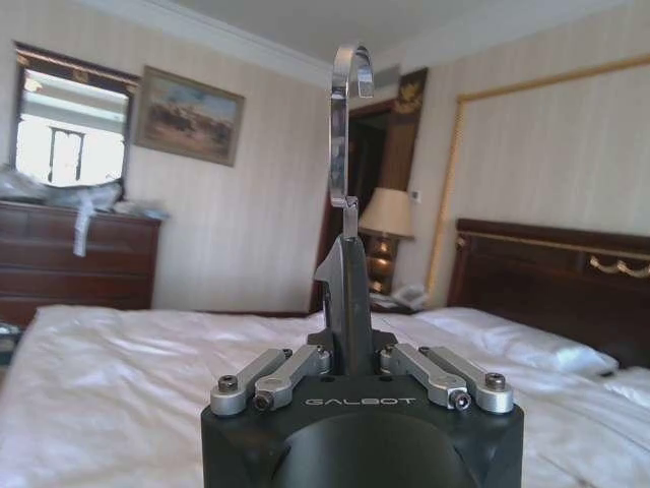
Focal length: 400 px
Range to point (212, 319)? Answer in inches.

60.3 inches

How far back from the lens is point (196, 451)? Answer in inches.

28.1 inches

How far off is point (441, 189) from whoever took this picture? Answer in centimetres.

273.7 centimetres

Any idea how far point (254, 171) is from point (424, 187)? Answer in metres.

1.581 metres

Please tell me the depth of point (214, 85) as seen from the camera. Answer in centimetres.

336.0 centimetres

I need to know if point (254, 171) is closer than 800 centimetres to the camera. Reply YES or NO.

YES

